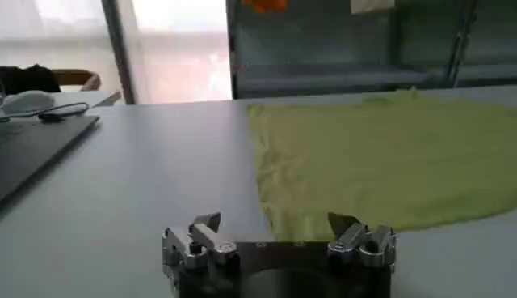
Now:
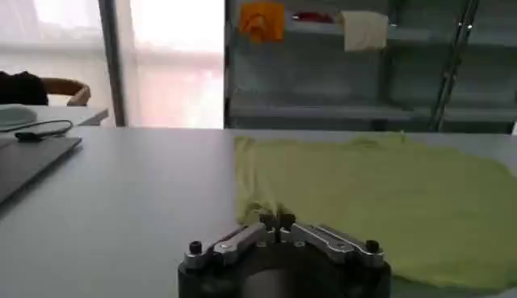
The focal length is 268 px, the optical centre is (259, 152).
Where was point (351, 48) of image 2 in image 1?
[358, 11]
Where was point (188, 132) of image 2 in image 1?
[200, 105]
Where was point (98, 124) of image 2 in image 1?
[112, 104]
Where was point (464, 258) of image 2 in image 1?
[479, 192]
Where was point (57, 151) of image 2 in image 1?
[78, 127]
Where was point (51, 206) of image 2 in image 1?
[81, 173]
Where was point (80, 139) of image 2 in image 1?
[98, 117]
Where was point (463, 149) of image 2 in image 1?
[479, 101]
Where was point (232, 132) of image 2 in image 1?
[243, 101]
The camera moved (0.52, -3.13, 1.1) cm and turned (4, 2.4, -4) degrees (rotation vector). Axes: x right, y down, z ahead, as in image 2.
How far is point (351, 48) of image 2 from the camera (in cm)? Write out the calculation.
Same point in image 1: (358, 11)
Lens distortion: small
With the camera's turn undone = (358, 11) rotated by (-4, -2.4, 4) degrees = (351, 42)
Disparity in y = 42 - 48 = -6 px, too small to triangulate
Estimated depth ~ 115.1 cm
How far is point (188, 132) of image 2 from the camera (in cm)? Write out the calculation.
Same point in image 1: (200, 105)
Lens distortion: small
With the camera's turn undone = (200, 105) rotated by (-4, -2.4, 4) degrees = (192, 119)
Disparity in y = 119 - 132 = -13 px
Pixels from centre = 119 - 152 = -33 px
Depth = (focal length * move down - pixels from centre * move ahead) / disparity = (268 * (-3.13) - (-33) * 1.1) / (-13) = (-838.84 - (-36.3)) / (-13) = -802.54 / (-13) = 61.7 cm
